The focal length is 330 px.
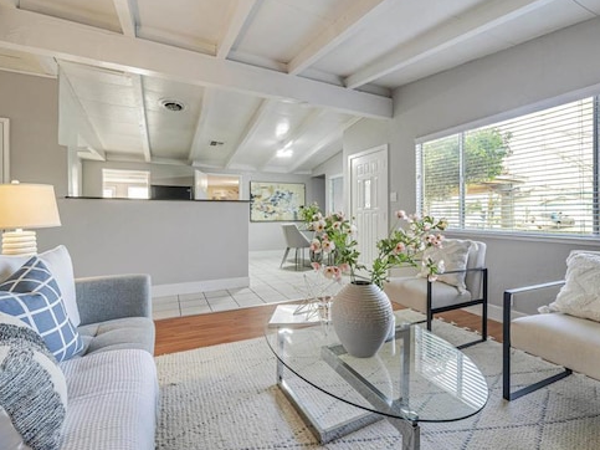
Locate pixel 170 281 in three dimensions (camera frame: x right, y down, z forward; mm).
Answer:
(-1526, 671, 4286)

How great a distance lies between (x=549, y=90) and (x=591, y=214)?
1065 mm

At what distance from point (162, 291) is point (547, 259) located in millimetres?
4045

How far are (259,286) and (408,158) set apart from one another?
8.57ft

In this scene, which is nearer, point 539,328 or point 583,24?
point 539,328

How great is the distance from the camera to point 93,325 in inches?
76.4

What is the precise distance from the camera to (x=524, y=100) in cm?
267

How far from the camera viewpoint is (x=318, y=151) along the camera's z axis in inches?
279

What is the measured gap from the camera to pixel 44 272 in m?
1.55

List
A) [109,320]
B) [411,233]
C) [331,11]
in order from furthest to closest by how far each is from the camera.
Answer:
[331,11] > [109,320] > [411,233]

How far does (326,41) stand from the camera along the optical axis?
2.86 meters

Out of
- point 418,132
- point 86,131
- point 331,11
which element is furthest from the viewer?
point 86,131

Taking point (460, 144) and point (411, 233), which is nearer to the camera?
point (411, 233)

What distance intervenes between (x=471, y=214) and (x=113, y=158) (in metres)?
6.96

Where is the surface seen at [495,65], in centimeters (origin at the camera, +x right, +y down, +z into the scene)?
(186, -152, 290)

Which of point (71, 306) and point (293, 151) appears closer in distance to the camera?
point (71, 306)

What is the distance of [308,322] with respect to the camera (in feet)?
6.54

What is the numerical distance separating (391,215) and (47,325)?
3.71 m

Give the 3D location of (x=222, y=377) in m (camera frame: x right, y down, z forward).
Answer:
(-0.45, 0.92, 2.14)

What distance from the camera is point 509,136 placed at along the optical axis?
287cm

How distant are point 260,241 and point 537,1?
6.99 metres

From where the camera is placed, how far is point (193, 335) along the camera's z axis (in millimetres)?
2918

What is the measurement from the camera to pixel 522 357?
216 cm
